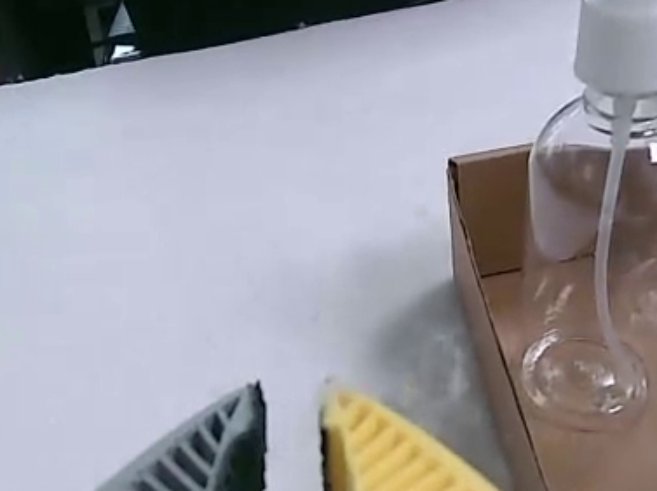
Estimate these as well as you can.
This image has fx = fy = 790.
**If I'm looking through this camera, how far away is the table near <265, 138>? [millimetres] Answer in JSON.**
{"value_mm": 470}

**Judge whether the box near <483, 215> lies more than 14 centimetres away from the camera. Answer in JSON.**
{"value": true}

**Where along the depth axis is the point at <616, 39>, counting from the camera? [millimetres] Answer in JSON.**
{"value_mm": 192}

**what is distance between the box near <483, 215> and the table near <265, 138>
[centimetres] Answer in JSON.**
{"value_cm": 17.8}

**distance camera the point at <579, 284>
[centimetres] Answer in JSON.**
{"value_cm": 25.3}

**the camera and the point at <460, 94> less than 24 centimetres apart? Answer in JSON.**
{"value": false}

